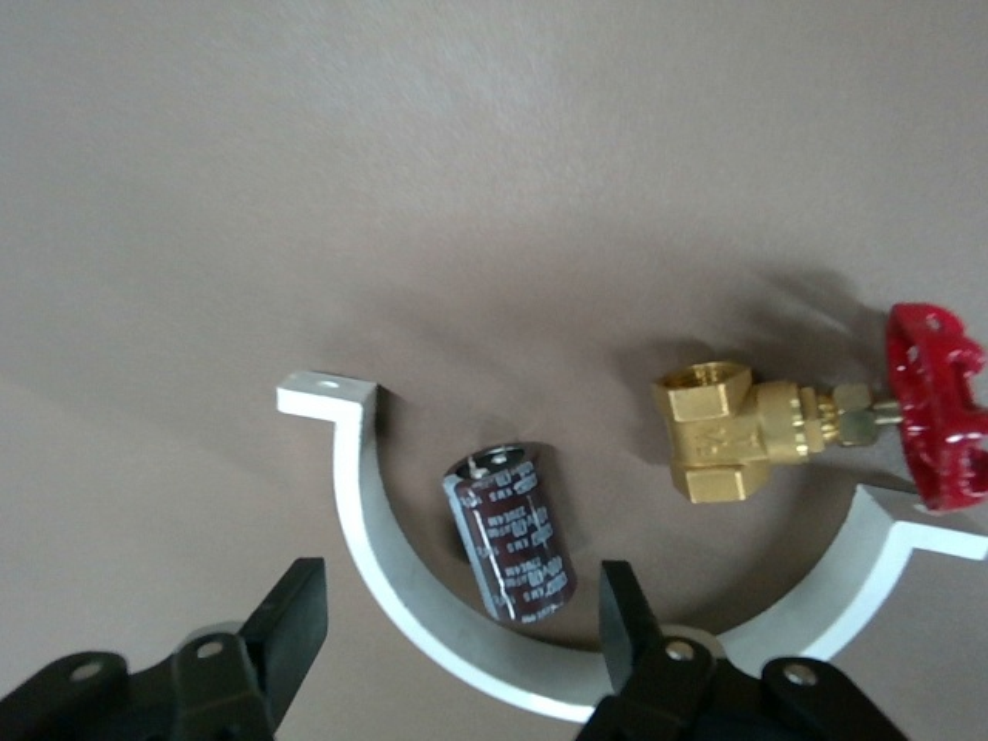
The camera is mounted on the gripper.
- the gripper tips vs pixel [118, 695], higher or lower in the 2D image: higher
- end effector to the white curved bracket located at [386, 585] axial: 2.0 centimetres
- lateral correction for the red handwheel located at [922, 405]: right
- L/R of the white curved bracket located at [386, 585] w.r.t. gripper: left
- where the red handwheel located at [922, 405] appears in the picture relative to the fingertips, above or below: above
